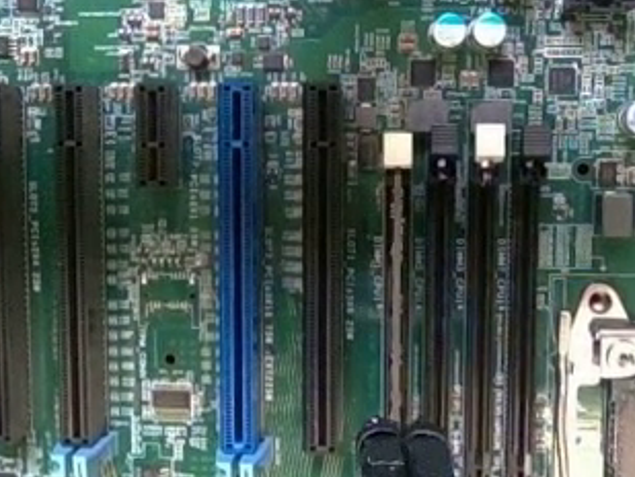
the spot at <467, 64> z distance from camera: 20 centimeters
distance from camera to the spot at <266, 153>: 20 centimeters
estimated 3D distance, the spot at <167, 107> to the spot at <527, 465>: 12 centimeters
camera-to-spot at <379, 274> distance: 20 centimeters
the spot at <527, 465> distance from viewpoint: 20 centimeters
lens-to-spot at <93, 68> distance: 20 centimeters
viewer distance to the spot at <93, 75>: 20 centimeters
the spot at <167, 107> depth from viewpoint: 20 centimeters
